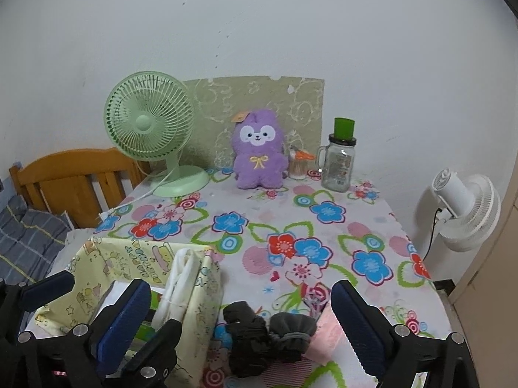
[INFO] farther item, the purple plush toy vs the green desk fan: the purple plush toy
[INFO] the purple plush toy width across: 126 mm
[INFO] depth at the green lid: 475 mm
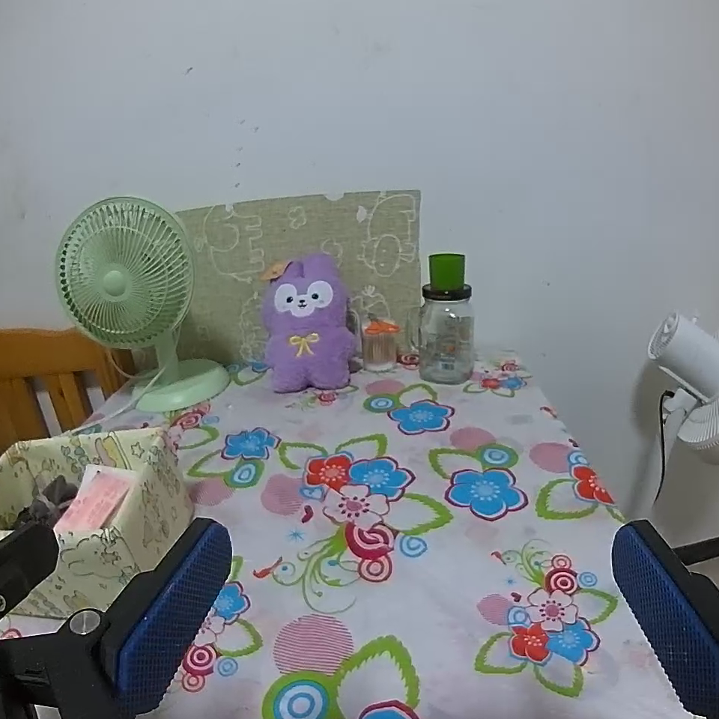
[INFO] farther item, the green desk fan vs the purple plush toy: the purple plush toy
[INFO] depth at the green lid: 636 mm
